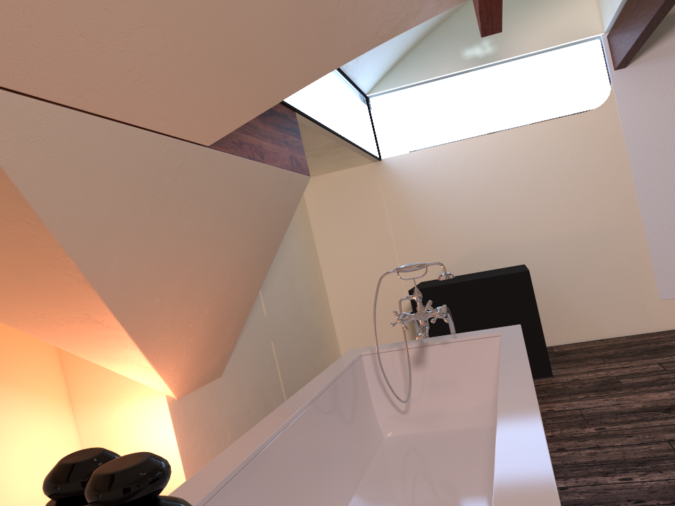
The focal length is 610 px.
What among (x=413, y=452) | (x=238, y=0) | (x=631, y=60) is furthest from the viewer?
(x=631, y=60)

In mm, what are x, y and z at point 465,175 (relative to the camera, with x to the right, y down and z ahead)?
(1139, -690, 5473)

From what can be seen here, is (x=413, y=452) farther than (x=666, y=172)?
No

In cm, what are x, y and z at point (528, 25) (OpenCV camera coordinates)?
(164, -196, 535)

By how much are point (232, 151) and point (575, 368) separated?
319cm

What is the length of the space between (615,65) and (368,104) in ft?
6.86

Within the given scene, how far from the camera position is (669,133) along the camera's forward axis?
5.05m

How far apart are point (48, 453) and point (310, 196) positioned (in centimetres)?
350

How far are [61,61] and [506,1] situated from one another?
489 cm

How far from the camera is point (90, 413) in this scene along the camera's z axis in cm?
306

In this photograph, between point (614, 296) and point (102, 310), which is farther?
point (614, 296)

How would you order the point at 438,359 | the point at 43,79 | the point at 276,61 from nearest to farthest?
the point at 43,79
the point at 276,61
the point at 438,359

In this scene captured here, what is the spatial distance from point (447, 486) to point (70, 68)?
5.41 ft

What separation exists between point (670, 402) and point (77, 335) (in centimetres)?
299

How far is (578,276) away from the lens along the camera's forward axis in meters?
5.26

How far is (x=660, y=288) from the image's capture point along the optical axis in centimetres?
510

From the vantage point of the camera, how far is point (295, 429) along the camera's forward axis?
182 centimetres

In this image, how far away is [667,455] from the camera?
8.59ft

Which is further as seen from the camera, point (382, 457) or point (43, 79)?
point (382, 457)

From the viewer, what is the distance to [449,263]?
5.53 m

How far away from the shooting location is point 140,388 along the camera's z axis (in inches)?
117

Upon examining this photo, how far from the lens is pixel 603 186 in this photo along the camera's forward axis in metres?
5.19

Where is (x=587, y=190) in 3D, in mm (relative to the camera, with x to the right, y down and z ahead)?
(2117, -529, 5218)
